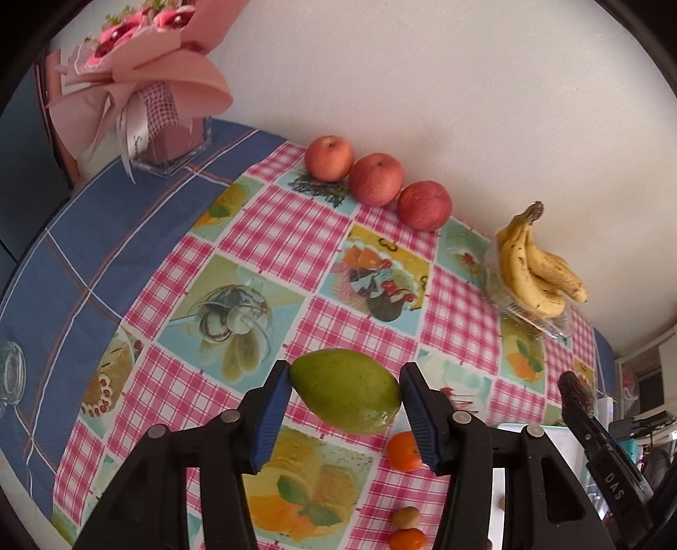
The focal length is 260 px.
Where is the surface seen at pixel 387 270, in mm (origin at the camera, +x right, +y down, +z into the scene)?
(53, -31, 300)

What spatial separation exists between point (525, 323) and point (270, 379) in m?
0.391

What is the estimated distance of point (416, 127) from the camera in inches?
12.24

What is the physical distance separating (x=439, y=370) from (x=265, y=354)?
18.2 cm

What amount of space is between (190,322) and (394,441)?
0.219 meters

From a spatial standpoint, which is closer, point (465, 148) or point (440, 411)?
point (440, 411)

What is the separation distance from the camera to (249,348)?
22.5 centimetres

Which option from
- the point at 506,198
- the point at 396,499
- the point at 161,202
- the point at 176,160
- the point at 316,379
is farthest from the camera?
the point at 506,198

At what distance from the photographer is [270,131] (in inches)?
15.10

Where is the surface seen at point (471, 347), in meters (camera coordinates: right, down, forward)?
(0.156, 0.060, 0.282)

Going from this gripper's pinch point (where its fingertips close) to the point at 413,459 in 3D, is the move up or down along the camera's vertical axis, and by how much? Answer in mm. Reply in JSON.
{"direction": "down", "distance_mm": 105}

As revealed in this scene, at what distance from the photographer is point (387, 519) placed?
179mm

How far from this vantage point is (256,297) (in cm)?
24.8

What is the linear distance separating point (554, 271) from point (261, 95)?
21.38 inches

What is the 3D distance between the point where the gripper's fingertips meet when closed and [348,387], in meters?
0.035

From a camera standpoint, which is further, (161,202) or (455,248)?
(455,248)

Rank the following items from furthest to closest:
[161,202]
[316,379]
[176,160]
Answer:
[176,160]
[161,202]
[316,379]

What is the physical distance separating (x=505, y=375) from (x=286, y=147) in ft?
1.547

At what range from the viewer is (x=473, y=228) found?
40.3 cm

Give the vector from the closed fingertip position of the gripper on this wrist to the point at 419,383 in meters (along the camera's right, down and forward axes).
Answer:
(0.029, -0.003, -0.040)

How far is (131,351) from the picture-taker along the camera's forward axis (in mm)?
186

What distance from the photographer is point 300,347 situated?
238 mm

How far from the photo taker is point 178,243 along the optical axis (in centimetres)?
24.9

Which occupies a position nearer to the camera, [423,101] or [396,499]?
[396,499]

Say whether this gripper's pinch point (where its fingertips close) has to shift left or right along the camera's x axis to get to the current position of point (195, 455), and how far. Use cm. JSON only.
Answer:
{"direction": "left", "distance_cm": 4.5}

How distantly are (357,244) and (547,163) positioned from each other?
32.3cm

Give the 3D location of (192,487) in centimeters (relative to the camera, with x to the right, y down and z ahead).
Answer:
(-13.0, 16.4, 15.2)
